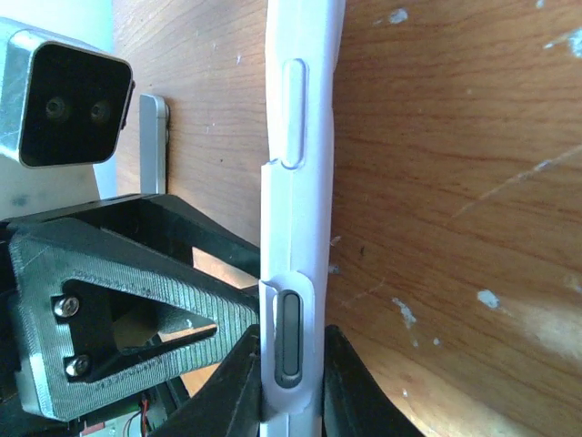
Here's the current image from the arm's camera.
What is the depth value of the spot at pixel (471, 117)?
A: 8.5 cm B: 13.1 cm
A
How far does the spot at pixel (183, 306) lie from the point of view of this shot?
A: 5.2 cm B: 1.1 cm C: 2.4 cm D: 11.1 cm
D
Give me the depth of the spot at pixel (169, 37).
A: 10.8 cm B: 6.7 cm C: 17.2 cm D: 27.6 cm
D
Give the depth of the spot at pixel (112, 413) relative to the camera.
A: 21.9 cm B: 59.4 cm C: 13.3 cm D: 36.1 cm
D
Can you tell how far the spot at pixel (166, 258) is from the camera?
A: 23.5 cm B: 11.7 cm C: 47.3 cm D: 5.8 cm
B
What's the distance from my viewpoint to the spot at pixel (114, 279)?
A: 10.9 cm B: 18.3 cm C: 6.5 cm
A
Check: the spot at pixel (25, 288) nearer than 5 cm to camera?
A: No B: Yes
A
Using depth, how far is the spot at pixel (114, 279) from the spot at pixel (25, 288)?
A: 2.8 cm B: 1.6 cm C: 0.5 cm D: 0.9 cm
A
